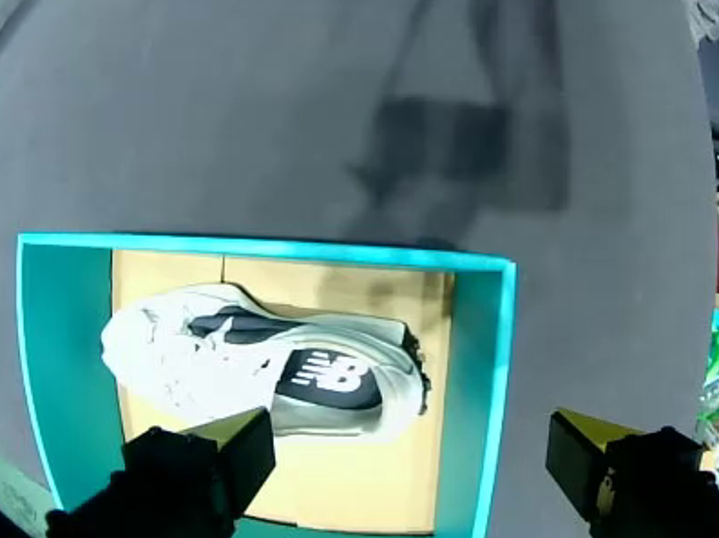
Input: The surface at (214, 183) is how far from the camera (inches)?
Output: approximately 13.8 in
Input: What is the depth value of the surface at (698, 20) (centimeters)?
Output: approximately 101.7 cm
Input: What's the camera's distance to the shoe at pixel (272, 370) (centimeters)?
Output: approximately 23.8 cm
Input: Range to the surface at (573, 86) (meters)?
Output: approximately 0.324 m
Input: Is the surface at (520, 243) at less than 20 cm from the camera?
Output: no
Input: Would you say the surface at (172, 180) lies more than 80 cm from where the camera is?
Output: no
